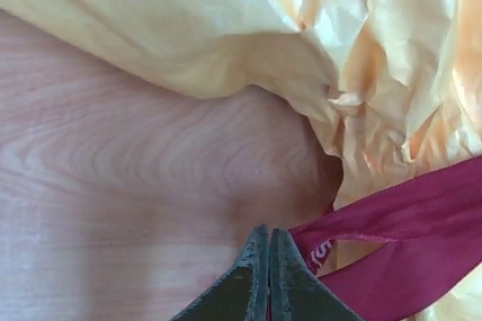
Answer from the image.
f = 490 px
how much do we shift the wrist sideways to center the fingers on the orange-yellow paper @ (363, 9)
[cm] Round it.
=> Close to 3cm to the right.
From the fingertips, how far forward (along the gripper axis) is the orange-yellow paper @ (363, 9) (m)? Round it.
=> Approximately 0.04m.
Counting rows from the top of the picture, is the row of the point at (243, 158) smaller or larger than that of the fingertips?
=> The row number is smaller for the point at (243, 158).
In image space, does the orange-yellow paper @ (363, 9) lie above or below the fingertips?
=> In the camera image, the orange-yellow paper @ (363, 9) is above the fingertips.
